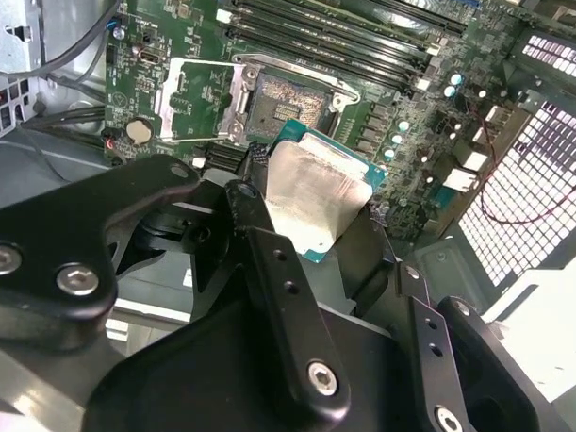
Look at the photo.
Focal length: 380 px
The estimated depth of pixel <262, 265> from the camera is 80 mm.
Pixel <420, 148> and the cpu cover seen at <194, 99> sit about 191 mm from each other.
The distance between the lens and the cpu cover seen at <194, 99> is 297 mm.
The range from the camera to pixel <445, 419> is 67 mm.
The camera's distance to pixel <499, 52> comes out to 272 mm.
Pixel <151, 429> and pixel <420, 148> differ in depth, and the closer of them is pixel <151, 429>.
When pixel <250, 220> and pixel <327, 108> are compared by distance to the camera, the closer is pixel <250, 220>.
A string stretched from pixel <262, 265> to pixel <499, 52> would measure 281 mm.
